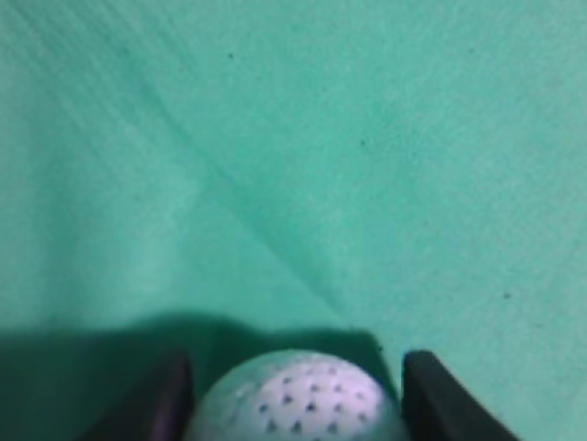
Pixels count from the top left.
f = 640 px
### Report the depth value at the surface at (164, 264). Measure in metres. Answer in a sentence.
I'd say 0.147 m.

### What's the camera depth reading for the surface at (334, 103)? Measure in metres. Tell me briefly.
Looks like 0.146 m.

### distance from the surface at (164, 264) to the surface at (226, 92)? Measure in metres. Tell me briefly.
About 0.042 m.

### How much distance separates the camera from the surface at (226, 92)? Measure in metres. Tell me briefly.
Close to 0.147 m.

